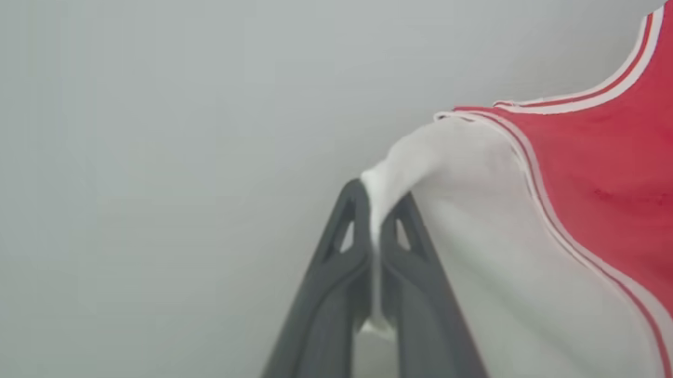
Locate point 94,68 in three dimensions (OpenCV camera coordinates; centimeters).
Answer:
(-20.8, -10.5, 41.1)

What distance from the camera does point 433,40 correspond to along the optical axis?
0.47 meters

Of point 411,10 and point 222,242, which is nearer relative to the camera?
point 411,10

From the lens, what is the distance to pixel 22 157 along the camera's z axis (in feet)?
1.40

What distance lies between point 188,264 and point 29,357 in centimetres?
18.7

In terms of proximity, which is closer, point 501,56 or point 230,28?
point 230,28

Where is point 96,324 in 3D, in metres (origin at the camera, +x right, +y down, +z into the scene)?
(-0.251, 0.142, 0.515)

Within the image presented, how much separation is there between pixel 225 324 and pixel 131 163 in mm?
219

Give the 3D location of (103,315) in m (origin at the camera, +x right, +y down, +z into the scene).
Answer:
(-0.242, 0.131, 0.513)

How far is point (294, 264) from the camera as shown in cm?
54.3

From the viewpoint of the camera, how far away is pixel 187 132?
451mm

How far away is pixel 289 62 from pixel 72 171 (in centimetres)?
22.1

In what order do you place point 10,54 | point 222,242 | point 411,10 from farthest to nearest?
point 222,242
point 411,10
point 10,54

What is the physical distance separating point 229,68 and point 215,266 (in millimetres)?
216

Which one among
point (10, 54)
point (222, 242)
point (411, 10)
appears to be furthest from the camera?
point (222, 242)

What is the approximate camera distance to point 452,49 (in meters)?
0.48

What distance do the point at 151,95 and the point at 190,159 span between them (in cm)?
7.0

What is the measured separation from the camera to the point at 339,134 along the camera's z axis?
489 mm

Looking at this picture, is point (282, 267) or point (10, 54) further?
point (282, 267)

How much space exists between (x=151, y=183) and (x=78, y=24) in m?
0.15

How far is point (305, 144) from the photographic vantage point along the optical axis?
0.48m

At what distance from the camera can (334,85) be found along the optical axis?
0.47 m

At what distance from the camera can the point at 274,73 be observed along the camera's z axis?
447mm
